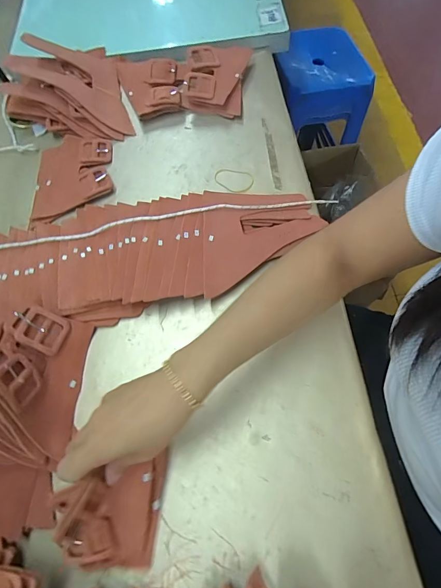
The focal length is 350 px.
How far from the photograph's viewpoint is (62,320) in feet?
1.459

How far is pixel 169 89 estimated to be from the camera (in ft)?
1.902

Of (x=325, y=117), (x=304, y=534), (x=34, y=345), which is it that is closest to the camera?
(x=304, y=534)

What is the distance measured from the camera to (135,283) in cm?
45.2

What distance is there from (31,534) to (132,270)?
310 millimetres

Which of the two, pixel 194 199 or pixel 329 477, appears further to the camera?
pixel 194 199

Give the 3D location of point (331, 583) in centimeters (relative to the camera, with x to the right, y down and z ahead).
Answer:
(10.8, 27.8, 35.2)

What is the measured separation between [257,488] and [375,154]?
1473 millimetres

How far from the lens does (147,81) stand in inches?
23.59

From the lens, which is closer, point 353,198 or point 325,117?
point 353,198

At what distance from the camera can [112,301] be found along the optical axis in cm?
45.3

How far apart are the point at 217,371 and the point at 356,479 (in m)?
0.205

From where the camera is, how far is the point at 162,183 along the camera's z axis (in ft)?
1.793

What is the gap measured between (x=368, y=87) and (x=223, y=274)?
77.2 centimetres

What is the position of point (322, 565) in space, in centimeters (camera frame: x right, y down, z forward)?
(10.1, 26.6, 35.8)

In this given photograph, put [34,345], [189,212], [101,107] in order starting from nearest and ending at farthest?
[34,345]
[189,212]
[101,107]

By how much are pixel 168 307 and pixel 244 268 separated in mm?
116

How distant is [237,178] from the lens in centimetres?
53.5

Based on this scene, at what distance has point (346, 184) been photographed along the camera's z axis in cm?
84.7

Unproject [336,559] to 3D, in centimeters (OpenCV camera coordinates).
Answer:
(11.5, 26.1, 35.8)

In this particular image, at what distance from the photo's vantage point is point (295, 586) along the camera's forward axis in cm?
35.5

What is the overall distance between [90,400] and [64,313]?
113 millimetres
